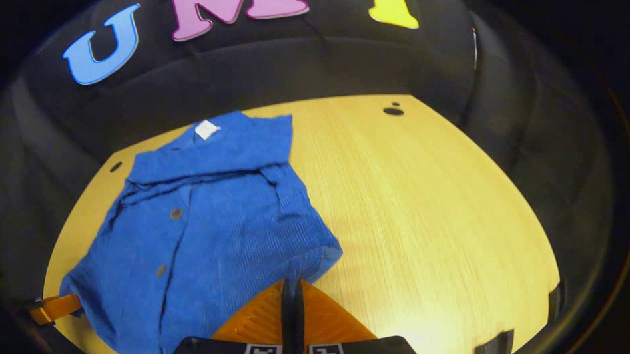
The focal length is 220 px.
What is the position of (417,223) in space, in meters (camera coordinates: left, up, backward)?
(-0.130, -0.061, -0.238)

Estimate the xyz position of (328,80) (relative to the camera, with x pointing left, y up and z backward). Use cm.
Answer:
(-4.8, 31.9, -56.3)

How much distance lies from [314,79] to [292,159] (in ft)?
1.144

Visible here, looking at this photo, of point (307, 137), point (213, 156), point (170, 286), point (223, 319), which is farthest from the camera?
point (307, 137)

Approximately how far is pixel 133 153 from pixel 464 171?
863mm

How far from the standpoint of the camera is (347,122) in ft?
1.517

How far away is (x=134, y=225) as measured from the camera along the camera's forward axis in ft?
0.781

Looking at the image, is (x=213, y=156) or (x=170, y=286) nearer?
(x=170, y=286)

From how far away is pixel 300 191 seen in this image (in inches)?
10.94

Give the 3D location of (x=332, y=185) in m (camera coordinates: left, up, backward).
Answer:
(-0.025, -0.013, -0.301)

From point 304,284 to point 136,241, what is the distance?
0.267m

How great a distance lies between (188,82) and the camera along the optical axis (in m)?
0.465

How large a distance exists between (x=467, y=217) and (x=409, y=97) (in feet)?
1.769

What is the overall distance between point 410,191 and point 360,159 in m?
0.105

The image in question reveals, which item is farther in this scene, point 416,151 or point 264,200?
point 416,151

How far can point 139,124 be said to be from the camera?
19.78 inches

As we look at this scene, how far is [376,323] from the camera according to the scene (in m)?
0.147

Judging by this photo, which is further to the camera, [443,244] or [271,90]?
[271,90]

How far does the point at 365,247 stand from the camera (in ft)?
0.715

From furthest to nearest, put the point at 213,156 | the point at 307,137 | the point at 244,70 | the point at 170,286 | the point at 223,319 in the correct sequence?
the point at 244,70
the point at 307,137
the point at 213,156
the point at 170,286
the point at 223,319

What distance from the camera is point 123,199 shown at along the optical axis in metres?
0.279

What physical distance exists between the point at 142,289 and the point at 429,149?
52.5 cm

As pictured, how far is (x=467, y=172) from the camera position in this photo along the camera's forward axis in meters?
0.313
